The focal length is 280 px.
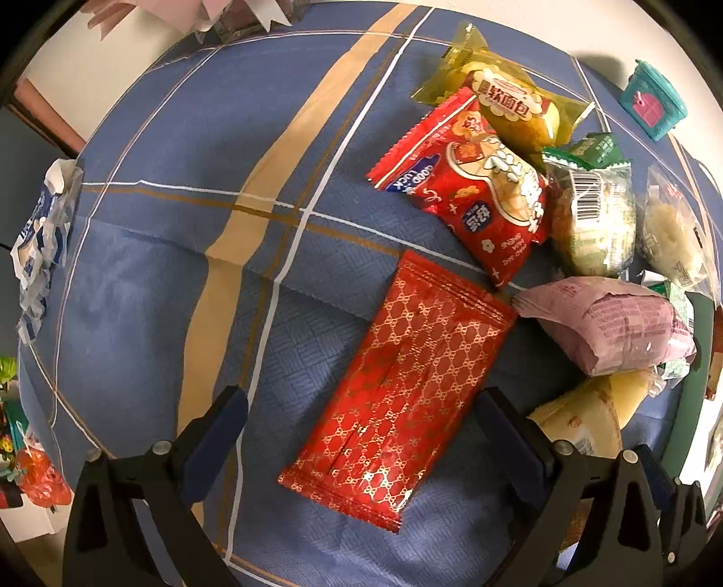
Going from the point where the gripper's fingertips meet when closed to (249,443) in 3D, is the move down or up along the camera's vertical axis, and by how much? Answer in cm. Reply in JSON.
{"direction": "down", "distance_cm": 2.9}

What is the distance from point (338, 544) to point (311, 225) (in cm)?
16.3

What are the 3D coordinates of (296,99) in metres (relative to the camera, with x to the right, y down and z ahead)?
(-0.045, -0.150, 0.151)

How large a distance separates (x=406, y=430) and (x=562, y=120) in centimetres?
18.9

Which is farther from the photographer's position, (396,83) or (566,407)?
(396,83)

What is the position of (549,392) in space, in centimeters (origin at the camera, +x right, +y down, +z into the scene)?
(9.4, 4.1, 11.0)

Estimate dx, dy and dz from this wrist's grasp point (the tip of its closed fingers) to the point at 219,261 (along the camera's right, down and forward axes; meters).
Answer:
(-0.074, -0.060, 0.001)

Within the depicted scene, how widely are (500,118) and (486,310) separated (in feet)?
0.369

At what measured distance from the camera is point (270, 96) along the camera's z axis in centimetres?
15.5

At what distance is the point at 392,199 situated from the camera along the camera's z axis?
0.431 feet

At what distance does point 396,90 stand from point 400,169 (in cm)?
10.5

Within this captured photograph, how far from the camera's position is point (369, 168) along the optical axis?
136mm

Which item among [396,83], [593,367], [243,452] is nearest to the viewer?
[593,367]

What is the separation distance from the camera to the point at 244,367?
0.122 metres

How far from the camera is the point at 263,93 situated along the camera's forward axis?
0.157 meters

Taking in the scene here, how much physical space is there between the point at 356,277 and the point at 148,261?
134 mm

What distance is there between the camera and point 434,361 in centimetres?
11.1

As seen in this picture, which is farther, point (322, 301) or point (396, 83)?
point (396, 83)

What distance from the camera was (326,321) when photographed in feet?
0.404

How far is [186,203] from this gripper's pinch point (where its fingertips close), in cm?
15.1

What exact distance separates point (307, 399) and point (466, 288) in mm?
86

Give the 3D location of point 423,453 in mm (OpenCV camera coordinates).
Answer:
(27, 60, 105)

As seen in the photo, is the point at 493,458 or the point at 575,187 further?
the point at 493,458

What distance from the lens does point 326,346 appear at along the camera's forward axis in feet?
0.398

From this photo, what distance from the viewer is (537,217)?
0.097 meters

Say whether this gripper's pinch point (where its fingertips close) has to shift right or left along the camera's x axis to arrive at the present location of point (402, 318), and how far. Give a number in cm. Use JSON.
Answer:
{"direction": "right", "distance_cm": 1.8}

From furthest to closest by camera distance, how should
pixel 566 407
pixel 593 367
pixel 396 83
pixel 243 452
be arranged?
pixel 396 83 > pixel 243 452 > pixel 566 407 > pixel 593 367
